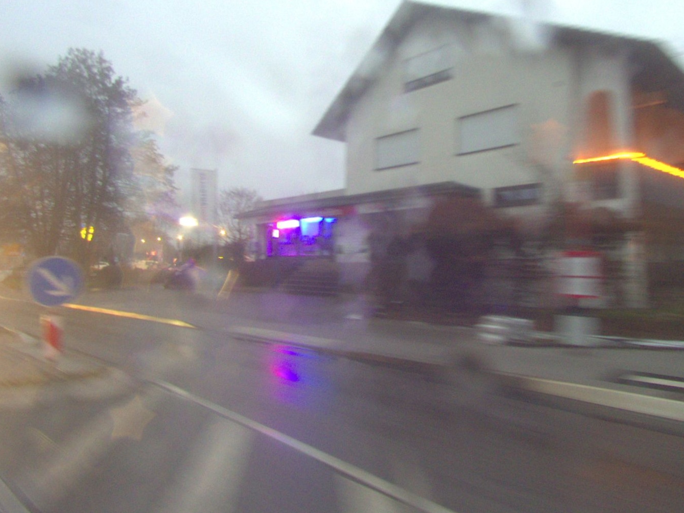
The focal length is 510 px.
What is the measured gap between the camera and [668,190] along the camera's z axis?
9832 millimetres

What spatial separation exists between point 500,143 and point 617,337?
8923 mm

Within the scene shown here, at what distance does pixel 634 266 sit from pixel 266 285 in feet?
51.4

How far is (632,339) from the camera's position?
9305mm

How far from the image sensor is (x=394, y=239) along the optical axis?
14.2 m

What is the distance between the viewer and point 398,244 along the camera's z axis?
1460 centimetres

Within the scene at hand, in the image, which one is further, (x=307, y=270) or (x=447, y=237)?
(x=307, y=270)

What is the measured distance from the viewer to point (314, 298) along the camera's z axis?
19.6 m

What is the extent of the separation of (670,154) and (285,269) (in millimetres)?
17138

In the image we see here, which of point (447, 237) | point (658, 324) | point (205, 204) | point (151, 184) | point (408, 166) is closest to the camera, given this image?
point (658, 324)

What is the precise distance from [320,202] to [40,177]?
20897 mm

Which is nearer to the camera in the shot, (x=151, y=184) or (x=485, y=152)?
(x=485, y=152)

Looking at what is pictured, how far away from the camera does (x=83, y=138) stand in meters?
35.0

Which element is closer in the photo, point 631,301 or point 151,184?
point 631,301

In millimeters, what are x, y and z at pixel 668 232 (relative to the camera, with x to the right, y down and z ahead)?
(6606, -478, 9791)

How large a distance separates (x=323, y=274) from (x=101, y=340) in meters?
11.3

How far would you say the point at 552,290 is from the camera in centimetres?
1229

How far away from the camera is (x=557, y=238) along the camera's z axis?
35.0ft

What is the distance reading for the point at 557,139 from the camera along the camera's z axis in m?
15.2

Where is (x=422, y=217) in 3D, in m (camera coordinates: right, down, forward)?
(2.12, -0.99, 13.27)

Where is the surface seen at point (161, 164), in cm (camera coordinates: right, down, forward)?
(-1417, -705, 4165)

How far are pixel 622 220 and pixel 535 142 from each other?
5842 millimetres

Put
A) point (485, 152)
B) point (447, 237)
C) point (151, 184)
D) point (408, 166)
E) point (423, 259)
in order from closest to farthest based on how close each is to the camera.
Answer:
1. point (447, 237)
2. point (423, 259)
3. point (485, 152)
4. point (408, 166)
5. point (151, 184)
